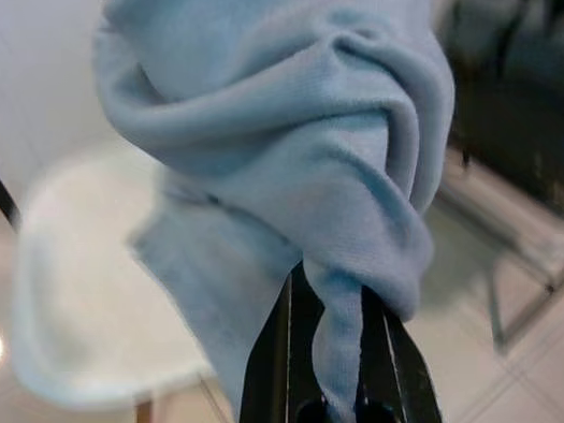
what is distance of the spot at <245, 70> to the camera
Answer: The depth is 100 mm.
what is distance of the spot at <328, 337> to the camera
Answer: The depth is 70 mm.
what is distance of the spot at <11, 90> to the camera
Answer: The depth is 881 mm.
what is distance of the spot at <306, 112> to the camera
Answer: The depth is 83 mm.
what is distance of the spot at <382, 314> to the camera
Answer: The depth is 73 mm.
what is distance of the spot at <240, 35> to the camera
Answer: The depth is 100 mm.
